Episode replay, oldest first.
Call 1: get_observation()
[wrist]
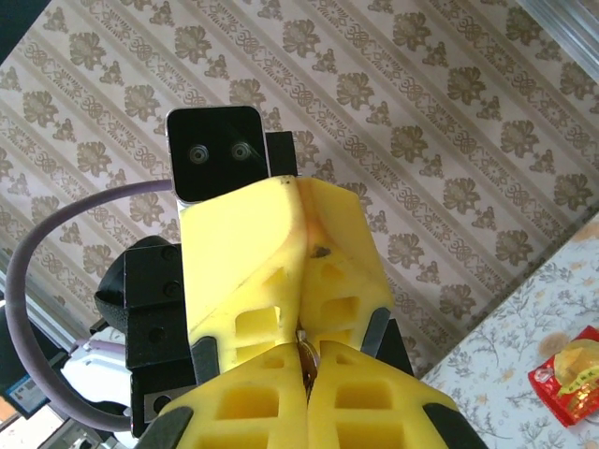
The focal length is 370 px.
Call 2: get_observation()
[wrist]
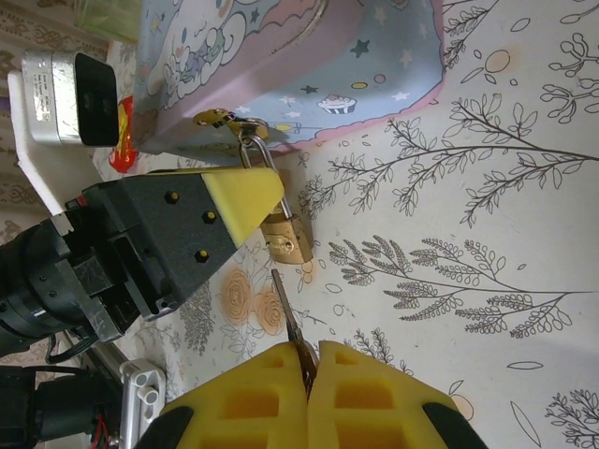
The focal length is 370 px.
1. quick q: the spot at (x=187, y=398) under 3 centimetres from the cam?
No
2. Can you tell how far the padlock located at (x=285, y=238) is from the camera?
19.3 centimetres
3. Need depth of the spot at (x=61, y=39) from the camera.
65.6 centimetres
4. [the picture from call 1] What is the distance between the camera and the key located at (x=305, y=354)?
8.3 centimetres
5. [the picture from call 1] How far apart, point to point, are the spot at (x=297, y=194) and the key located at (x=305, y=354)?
3.7 centimetres
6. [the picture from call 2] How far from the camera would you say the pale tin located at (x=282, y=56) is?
11.8 centimetres
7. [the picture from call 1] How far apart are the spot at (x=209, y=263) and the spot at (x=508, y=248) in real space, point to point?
71.0 centimetres
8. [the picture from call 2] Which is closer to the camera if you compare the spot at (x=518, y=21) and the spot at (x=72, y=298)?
The spot at (x=518, y=21)
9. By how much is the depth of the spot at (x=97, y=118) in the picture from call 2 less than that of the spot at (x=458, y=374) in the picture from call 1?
37.3 centimetres
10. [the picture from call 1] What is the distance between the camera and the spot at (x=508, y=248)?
66.6 centimetres
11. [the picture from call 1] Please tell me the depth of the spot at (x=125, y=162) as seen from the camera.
69.3 centimetres
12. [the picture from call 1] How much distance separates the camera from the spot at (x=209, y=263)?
8.0 centimetres
